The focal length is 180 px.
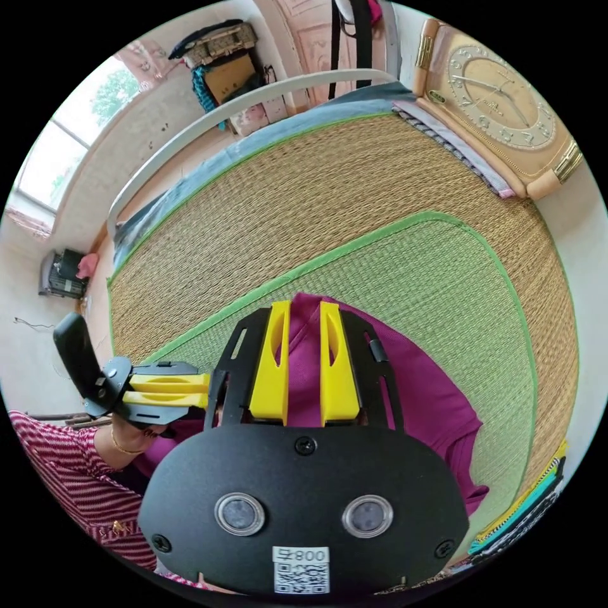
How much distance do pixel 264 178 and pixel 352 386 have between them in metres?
0.305

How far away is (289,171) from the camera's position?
0.230 m

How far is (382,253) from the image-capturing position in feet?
0.615

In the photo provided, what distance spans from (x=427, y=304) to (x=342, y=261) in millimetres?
109

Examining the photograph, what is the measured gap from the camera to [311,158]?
0.742 feet

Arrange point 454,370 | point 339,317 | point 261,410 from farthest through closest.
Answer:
point 454,370
point 339,317
point 261,410

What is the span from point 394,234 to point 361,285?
7.8 centimetres

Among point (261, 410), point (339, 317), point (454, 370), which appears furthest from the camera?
point (454, 370)

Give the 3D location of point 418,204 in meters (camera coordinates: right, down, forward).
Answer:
(0.157, -0.139, 0.184)

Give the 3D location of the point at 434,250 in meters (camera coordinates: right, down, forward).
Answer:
(0.161, -0.071, 0.174)

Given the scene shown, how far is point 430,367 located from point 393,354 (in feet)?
0.156

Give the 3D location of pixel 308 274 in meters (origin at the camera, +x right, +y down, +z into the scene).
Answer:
(0.008, -0.040, 0.201)

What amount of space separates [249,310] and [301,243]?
0.103 meters

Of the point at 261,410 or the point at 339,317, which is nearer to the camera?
the point at 261,410

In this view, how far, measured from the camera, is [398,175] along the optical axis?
19.5cm

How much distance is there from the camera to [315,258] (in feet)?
0.661

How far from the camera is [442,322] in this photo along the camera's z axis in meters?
0.163

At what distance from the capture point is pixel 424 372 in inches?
6.10

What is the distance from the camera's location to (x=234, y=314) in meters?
0.212

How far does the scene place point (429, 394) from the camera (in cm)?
15.0

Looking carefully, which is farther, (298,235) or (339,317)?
(298,235)

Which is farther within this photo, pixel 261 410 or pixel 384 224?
pixel 384 224

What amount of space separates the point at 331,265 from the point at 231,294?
5.11 inches
